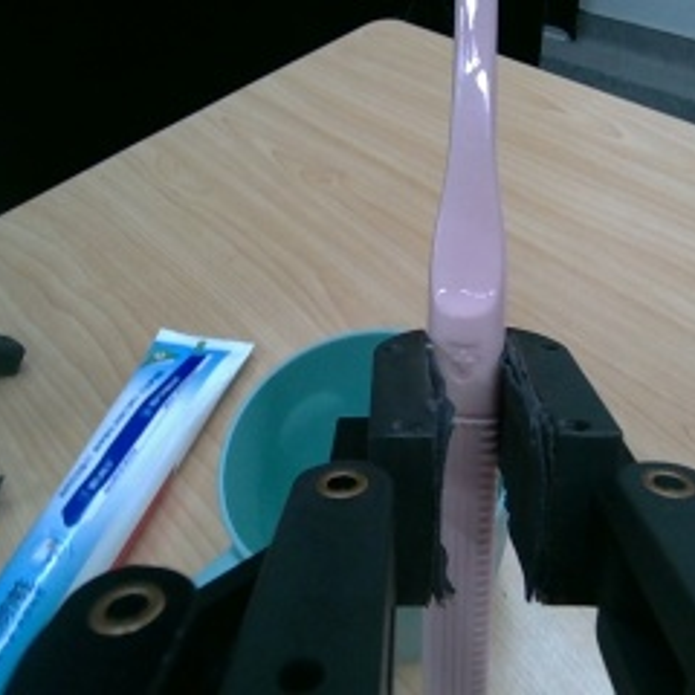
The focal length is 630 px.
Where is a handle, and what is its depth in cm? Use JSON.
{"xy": [473, 218], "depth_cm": 9.1}
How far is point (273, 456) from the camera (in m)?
0.21
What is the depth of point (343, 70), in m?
0.53
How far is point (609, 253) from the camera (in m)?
0.36
